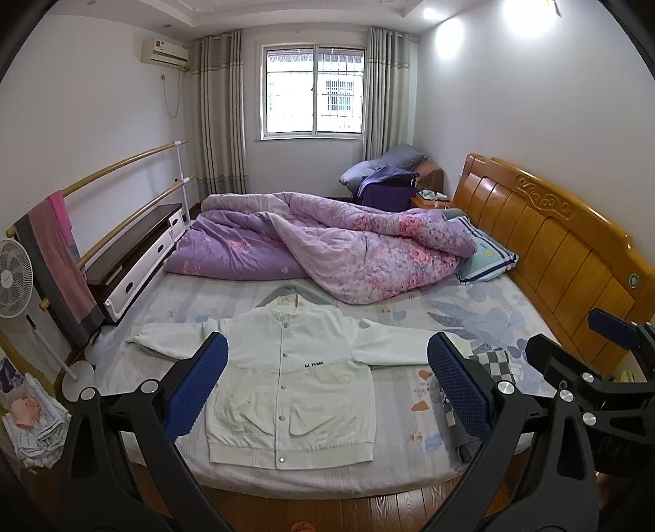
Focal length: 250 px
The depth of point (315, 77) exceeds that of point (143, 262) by 1.00 metres.
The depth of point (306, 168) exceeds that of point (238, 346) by 2.47 metres.
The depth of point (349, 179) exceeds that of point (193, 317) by 1.81 metres.
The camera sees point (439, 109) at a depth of 2.24 metres.
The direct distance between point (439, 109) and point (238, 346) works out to 2.95 metres.
